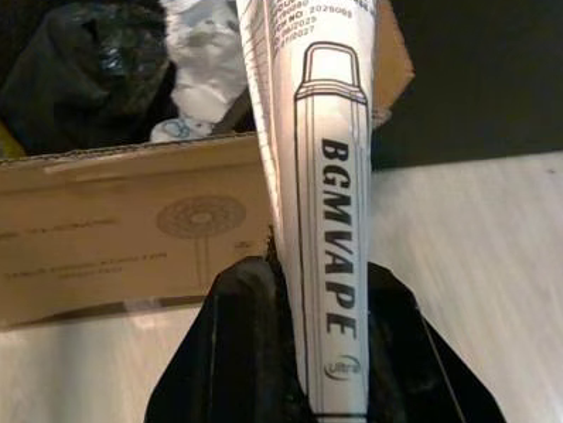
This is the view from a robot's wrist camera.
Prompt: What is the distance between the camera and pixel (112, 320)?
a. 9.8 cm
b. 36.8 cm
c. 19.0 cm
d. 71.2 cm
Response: d

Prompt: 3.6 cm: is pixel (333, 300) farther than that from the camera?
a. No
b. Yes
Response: b

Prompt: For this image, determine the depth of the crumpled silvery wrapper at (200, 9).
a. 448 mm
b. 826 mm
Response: a

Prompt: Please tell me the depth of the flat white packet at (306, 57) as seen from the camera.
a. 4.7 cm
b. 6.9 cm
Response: b

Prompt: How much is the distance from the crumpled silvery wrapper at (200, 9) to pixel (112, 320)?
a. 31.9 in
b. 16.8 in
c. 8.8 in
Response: b

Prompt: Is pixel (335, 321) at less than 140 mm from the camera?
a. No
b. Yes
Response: b

